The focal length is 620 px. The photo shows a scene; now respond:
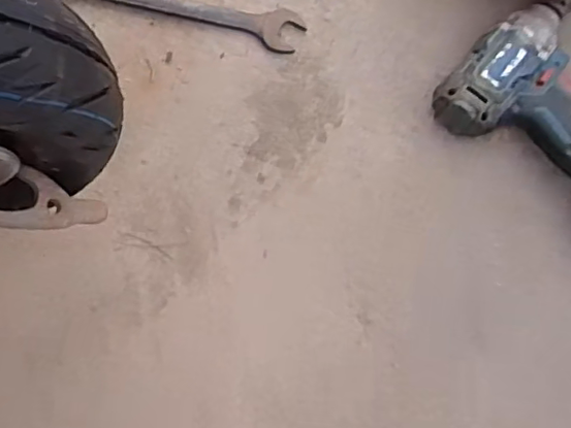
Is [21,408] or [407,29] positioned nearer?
[21,408]

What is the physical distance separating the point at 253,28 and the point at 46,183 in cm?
25.6

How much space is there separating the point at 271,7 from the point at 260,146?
0.133m

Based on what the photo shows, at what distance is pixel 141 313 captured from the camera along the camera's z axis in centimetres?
54.0

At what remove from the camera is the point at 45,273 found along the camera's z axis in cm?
53.5

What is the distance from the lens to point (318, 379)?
554 mm

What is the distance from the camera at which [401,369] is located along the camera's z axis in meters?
0.559

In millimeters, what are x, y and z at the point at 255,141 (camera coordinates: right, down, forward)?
(-29, -67, 568)

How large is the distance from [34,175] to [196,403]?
25.5 cm

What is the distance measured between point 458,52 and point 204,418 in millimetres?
403

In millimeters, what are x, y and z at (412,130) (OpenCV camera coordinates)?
(115, -77, 576)

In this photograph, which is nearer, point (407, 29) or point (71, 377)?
point (71, 377)

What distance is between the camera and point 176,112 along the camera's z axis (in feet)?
1.837

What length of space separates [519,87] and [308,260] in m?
0.230

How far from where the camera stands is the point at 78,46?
0.280 meters

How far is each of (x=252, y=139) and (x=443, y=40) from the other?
20.1 cm

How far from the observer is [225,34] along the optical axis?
57.1 centimetres

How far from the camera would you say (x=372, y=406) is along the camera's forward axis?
1.814 ft

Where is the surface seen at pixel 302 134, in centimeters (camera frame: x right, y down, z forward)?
(1.4, -7.3, 57.0)

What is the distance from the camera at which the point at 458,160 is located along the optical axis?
0.575 metres
